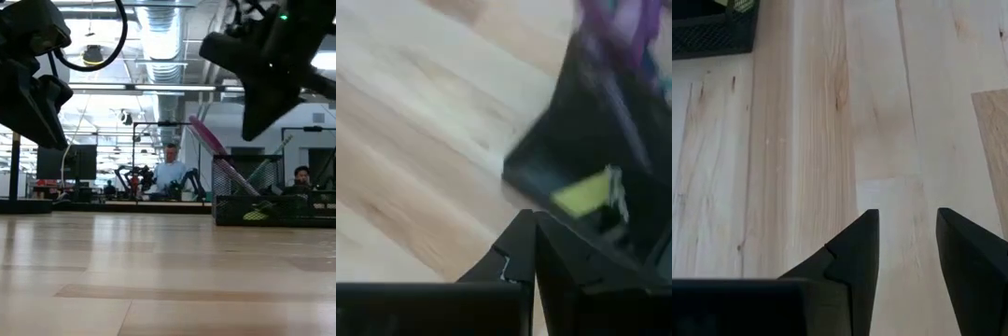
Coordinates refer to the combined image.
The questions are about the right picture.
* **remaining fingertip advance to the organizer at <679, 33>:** 15.9 cm
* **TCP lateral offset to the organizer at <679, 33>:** Left by 16.9 cm
